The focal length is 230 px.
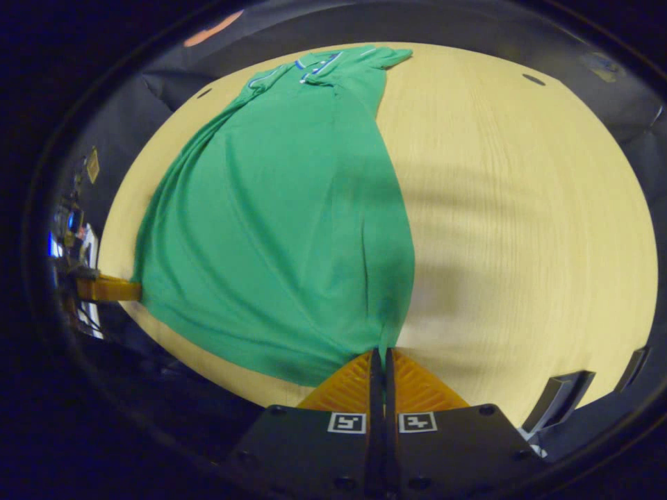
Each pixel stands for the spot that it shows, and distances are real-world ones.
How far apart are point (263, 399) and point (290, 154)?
250mm

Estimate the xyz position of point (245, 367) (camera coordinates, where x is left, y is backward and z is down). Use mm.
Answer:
(82, -158, 111)

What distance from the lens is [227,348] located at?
16.4cm

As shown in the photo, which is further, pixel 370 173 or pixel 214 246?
pixel 214 246

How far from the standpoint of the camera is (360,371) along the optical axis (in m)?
0.106

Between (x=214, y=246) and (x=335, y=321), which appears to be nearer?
(x=335, y=321)

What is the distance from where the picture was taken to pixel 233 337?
16.3 centimetres

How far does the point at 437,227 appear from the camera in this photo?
13.9 cm

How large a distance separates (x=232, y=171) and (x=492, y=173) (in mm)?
242

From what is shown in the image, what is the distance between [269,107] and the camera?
231 mm

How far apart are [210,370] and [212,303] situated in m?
0.088

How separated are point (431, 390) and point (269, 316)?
120 mm

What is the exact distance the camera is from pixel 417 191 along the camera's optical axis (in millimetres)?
150

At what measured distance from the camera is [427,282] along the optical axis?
0.429 feet

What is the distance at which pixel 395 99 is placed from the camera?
19.0 cm

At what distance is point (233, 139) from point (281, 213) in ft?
0.521

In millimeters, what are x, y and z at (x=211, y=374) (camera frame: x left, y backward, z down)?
(135, -170, 140)

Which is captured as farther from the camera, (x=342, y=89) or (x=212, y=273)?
(x=342, y=89)

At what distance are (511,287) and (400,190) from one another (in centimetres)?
11.3

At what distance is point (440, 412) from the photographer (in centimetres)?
5.4

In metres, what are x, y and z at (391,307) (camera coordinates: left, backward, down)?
(-0.036, -0.133, 0.041)

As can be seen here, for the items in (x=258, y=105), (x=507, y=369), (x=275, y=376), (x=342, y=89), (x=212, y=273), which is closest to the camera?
(x=507, y=369)

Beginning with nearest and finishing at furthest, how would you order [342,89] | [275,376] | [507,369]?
[507,369]
[275,376]
[342,89]
